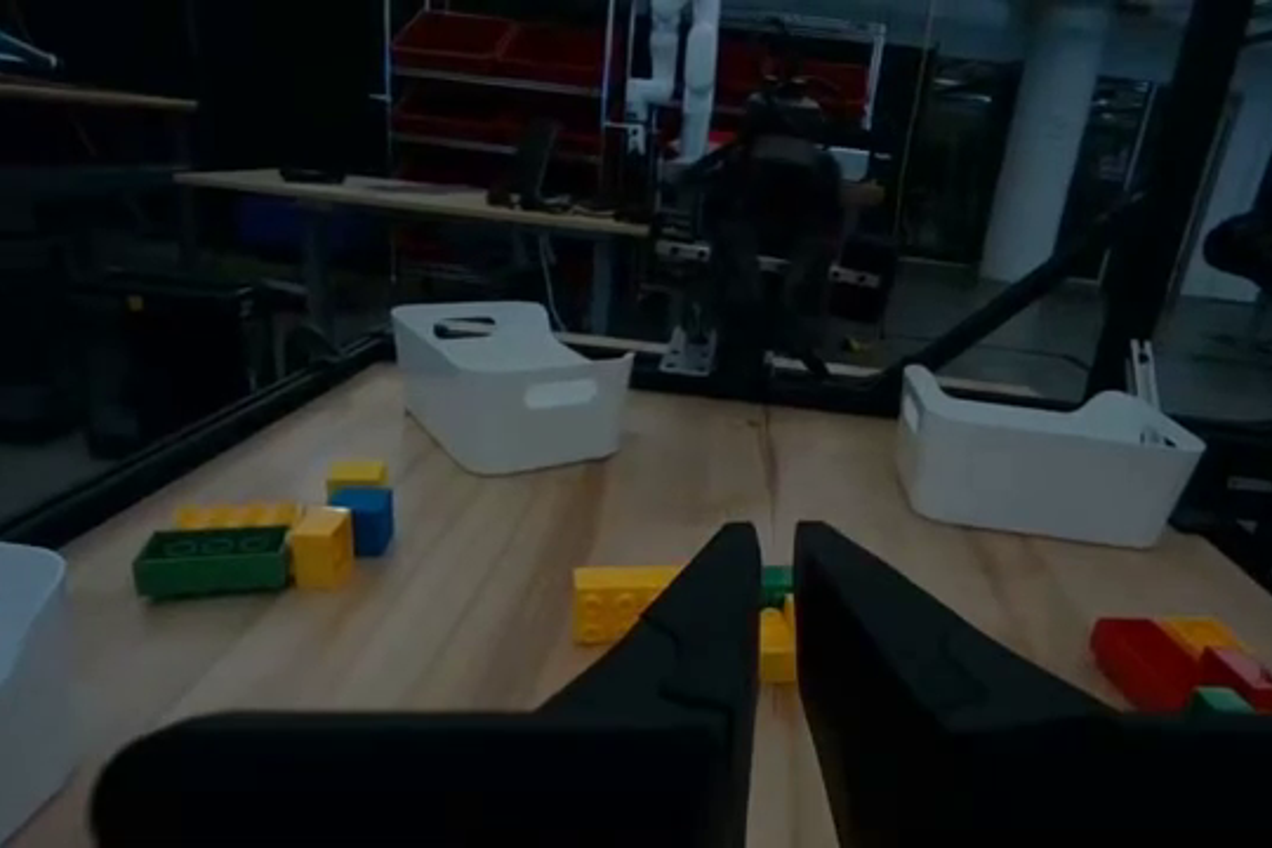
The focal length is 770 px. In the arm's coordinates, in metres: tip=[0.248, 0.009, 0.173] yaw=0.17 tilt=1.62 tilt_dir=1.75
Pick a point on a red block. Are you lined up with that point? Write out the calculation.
Red block: pixel (1145, 663)
Where the gripper would land if lowered vertically: below the image
Error right in the image ~ 0.218 m
Error up in the image ~ 0.225 m
Image right, in the arm's axes = (cos(yaw), sin(yaw)) = (cos(0.17), sin(0.17)) = (0.986, 0.169)
Image up, in the arm's axes = (-sin(yaw), cos(yaw)) = (-0.169, 0.986)
Move = error right * image right + error up * image up = 0.218 * (0.986, 0.169) + 0.225 * (-0.169, 0.986) = (0.177, 0.259) m
Goal = tip + move = (0.248, 0.009) + (0.177, 0.259) = (0.425, 0.268) m
Length of the move = sqrt(0.177**2 + 0.259**2) = 0.314 m
Lined up (within 0.02 m)? 0.314 >= 0.02, so no
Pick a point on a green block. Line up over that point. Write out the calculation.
Green block: pixel (194, 564)
Where the gripper would land if lowered vertically: below the image
Error right in the image ~ -0.251 m
Error up in the image ~ 0.233 m
Image right, in the arm's axes = (cos(yaw), sin(yaw)) = (cos(0.17), sin(0.17)) = (0.986, 0.169)
Image up, in the arm's axes = (-sin(yaw), cos(yaw)) = (-0.169, 0.986)
Move = error right * image right + error up * image up = -0.251 * (0.986, 0.169) + 0.233 * (-0.169, 0.986) = (-0.287, 0.187) m
Goal = tip + move = (0.248, 0.009) + (-0.287, 0.187) = (-0.039, 0.196) m
Length of the move = sqrt((-0.287)**2 + 0.187**2) = 0.343 m
Lined up to begin with (within 0.02 m)? 0.343 >= 0.02, so no
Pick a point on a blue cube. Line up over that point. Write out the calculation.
Blue cube: pixel (366, 502)
Where the gripper would land if lowered vertically: below the image
Error right in the image ~ -0.195 m
Error up in the image ~ 0.297 m
Image right, in the arm's axes = (cos(yaw), sin(yaw)) = (cos(0.17), sin(0.17)) = (0.986, 0.169)
Image up, in the arm's axes = (-sin(yaw), cos(yaw)) = (-0.169, 0.986)
Move = error right * image right + error up * image up = -0.195 * (0.986, 0.169) + 0.297 * (-0.169, 0.986) = (-0.242, 0.260) m
Goal = tip + move = (0.248, 0.009) + (-0.242, 0.260) = (0.006, 0.269) m
Length of the move = sqrt((-0.242)**2 + 0.260**2) = 0.355 m
Lined up to begin with (within 0.02 m)? 0.355 >= 0.02, so no
